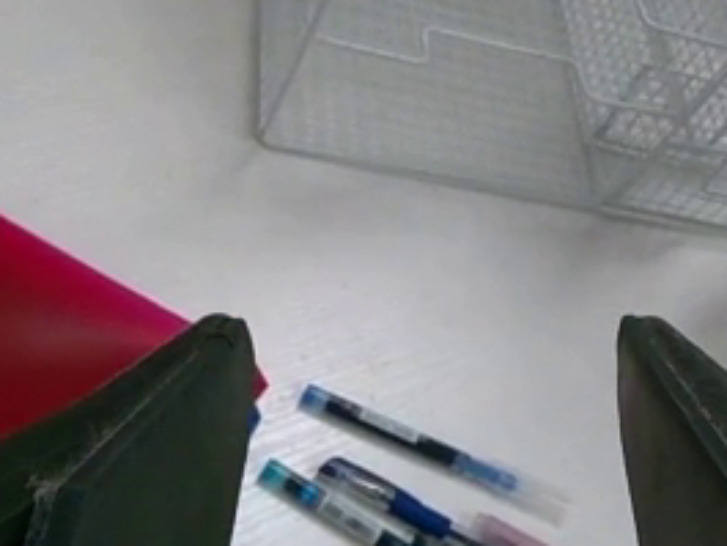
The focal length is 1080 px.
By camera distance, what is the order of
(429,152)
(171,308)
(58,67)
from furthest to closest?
1. (429,152)
2. (58,67)
3. (171,308)

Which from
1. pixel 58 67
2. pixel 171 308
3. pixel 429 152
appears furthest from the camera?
pixel 429 152

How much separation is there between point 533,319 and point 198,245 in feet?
0.606

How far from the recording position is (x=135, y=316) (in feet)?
1.646

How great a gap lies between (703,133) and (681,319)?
16.9 cm

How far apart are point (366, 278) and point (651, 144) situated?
0.250m

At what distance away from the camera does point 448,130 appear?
2.118ft

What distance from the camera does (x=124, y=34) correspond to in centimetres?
60.2

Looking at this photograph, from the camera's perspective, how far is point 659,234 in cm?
66.0

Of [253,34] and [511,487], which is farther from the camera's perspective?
[253,34]

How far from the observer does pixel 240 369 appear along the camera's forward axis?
0.480ft

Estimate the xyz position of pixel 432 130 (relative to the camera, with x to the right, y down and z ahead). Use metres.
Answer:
(0.042, -0.086, 0.640)

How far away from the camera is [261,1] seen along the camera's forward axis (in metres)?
0.652

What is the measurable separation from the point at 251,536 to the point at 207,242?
150mm

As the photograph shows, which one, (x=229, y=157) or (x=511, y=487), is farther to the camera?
(x=229, y=157)

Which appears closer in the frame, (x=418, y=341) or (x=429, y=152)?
(x=418, y=341)

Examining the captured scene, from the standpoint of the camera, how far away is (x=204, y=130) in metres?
0.583

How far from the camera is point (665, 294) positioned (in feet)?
2.078

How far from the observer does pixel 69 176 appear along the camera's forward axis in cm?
54.1

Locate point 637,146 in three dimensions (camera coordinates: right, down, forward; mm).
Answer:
(182, -84, 695)

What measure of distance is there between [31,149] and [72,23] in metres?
0.092

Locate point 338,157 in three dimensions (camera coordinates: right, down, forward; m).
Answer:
(-0.013, -0.065, 0.603)

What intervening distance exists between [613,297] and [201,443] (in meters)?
0.518
